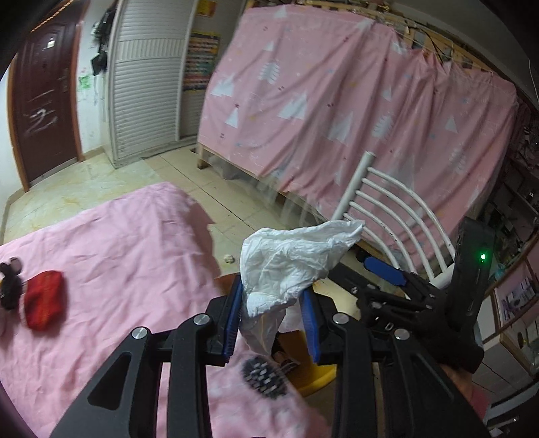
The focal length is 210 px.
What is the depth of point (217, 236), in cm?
125.0
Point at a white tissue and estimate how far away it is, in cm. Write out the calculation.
Position in the image: (279, 263)
Edge pixels: (243, 244), (308, 285)
Size in the image = sqrt((308 - 243)^2 + (285 - 244)^2) = 77 px
Physical size ≈ 4.0 cm
Distance from the camera = focal length * physical size / size in the image = 210 * 4.0 / 77 = 10.9 cm
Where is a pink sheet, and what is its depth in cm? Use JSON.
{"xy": [309, 89], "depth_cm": 100.3}
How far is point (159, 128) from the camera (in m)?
1.662
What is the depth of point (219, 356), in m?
0.063
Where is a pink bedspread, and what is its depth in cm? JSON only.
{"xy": [135, 260], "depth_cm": 19.9}
